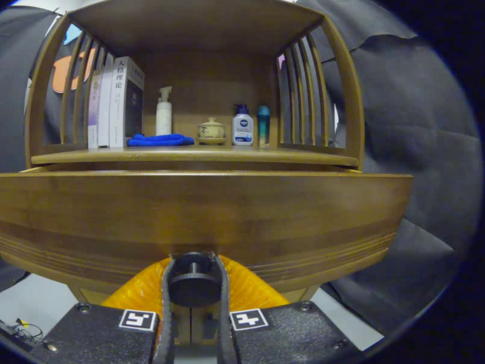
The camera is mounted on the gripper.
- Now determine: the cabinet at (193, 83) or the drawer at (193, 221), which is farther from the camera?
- the cabinet
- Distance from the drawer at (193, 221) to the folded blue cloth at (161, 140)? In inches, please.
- 13.3 inches
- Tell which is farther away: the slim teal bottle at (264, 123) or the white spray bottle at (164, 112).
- the slim teal bottle
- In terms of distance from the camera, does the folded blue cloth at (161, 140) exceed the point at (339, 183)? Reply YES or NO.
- YES
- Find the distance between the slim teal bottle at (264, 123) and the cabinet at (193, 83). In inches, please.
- 10.2 inches
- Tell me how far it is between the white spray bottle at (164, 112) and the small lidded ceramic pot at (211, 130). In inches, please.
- 5.7 inches
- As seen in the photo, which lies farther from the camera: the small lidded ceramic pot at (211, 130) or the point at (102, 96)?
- the small lidded ceramic pot at (211, 130)
